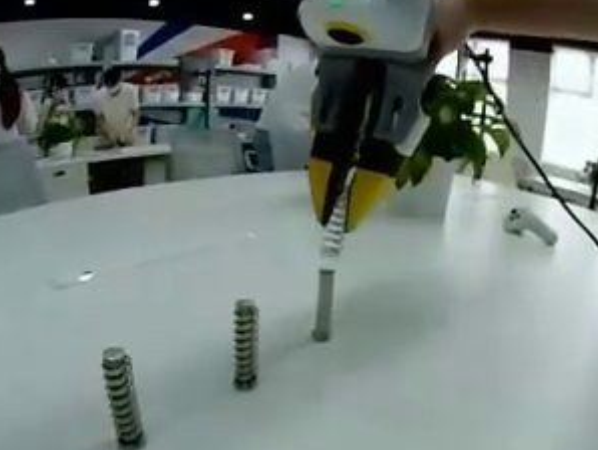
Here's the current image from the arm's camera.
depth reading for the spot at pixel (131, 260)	50.5 cm
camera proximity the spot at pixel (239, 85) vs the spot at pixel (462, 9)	The spot at pixel (462, 9)
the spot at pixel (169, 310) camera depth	36.5 cm
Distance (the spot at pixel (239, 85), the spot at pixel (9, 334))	617.5 cm
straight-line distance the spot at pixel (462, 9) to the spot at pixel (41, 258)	57.0 cm
